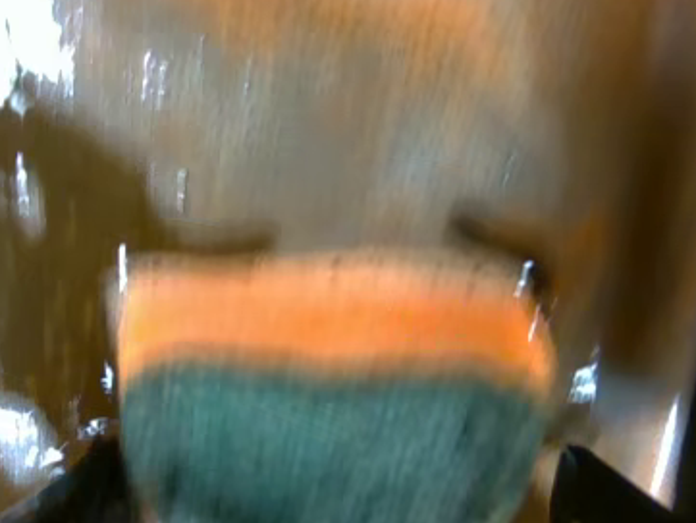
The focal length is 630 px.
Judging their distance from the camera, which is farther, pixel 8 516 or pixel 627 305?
pixel 627 305

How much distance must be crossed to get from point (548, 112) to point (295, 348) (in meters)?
0.046

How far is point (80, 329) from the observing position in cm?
8.6

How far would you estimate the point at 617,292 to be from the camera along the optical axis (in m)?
0.098

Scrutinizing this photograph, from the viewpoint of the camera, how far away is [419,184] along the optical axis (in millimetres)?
86

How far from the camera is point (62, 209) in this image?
0.079 metres

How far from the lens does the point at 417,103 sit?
8.2cm

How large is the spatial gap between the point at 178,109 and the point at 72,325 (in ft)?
0.110

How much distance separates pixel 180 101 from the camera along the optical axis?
0.253 ft

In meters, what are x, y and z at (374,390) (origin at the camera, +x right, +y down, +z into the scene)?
(0.003, 0.017, 0.081)

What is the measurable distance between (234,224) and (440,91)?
0.032 metres

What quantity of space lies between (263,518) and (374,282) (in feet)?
0.114

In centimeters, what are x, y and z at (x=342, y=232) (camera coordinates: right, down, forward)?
(-0.1, -0.4, 8.6)

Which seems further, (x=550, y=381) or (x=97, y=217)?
(x=550, y=381)

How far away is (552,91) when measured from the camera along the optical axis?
0.084 meters

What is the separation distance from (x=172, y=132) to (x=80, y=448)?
50 mm

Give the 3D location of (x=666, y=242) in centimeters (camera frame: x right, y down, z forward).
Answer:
(4.9, -0.3, 9.5)

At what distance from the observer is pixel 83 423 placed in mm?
92

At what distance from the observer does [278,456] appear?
3.20 inches

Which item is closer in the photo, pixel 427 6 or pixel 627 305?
pixel 427 6
